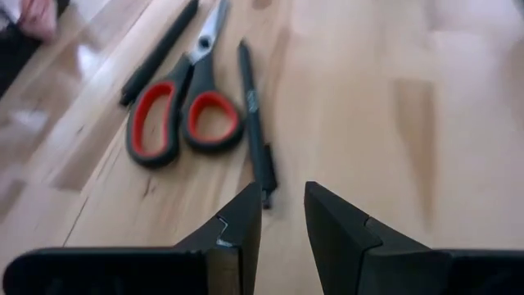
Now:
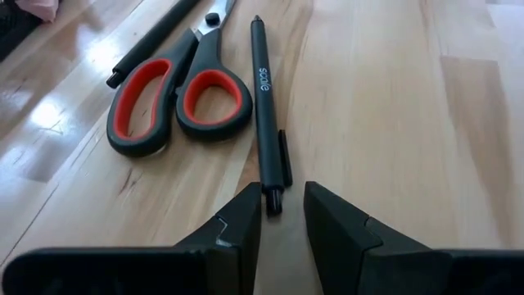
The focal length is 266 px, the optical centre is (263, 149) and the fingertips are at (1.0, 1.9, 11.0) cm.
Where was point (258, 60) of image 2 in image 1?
[246, 82]
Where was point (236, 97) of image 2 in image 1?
[230, 116]
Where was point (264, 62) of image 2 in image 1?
[252, 84]
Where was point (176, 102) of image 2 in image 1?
[181, 122]
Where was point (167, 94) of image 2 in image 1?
[173, 115]
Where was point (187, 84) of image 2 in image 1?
[188, 106]
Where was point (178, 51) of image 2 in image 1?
[177, 75]
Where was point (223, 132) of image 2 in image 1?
[221, 146]
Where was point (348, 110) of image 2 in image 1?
[320, 124]
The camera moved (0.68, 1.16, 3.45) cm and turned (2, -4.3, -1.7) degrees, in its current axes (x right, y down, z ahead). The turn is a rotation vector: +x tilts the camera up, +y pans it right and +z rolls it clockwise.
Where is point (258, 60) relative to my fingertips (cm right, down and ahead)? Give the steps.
In image 1: (246, 82)
Lens distortion: small
Corrected for the turn = (246, 82) rotated by (-2, 4.3, 1.7) degrees = (268, 92)
Shift in y = 92 - 60 = 32 px
Pixels from centre = 92 - 149 = -57 px
Depth = (focal length * move down - pixels from centre * move ahead) / shift = (266 * 1.16 - (-57) * 3.45) / 32 = (308.56 - (-196.65)) / 32 = 505.21 / 32 = 15.8 cm
Right of the camera = (x - centre x) * depth / focal length = (258 - 263) * 15.8 / 266 = -0.3 cm
Down from the camera = (y - centre y) * depth / focal length = (60 - 149) * 15.8 / 266 = -5.3 cm
From the fingertips = (right, down, depth) - fingertips = (-0.3, -5.3, 15.8) - (1.0, 1.9, 11.0) = (-1.3, -7.2, 4.8) cm
Between the fingers? no
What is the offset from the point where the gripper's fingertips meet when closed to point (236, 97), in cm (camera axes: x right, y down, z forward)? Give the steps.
In image 1: (230, 116)
Lens distortion: small
Corrected for the turn = (230, 116) rotated by (-2, 4.3, 1.7) degrees = (251, 125)
Shift in y = 125 - 97 = 28 px
Pixels from centre = 125 - 149 = -24 px
Depth = (focal length * move down - pixels from centre * move ahead) / shift = (266 * 1.16 - (-24) * 3.45) / 28 = (308.56 - (-82.8)) / 28 = 391.36 / 28 = 14.0 cm
Right of the camera = (x - centre x) * depth / focal length = (236 - 263) * 14.0 / 266 = -1.4 cm
Down from the camera = (y - centre y) * depth / focal length = (97 - 149) * 14.0 / 266 = -2.7 cm
From the fingertips = (right, down, depth) - fingertips = (-1.4, -2.7, 14.0) - (1.0, 1.9, 11.0) = (-2.4, -4.6, 3.0) cm
Between the fingers? no
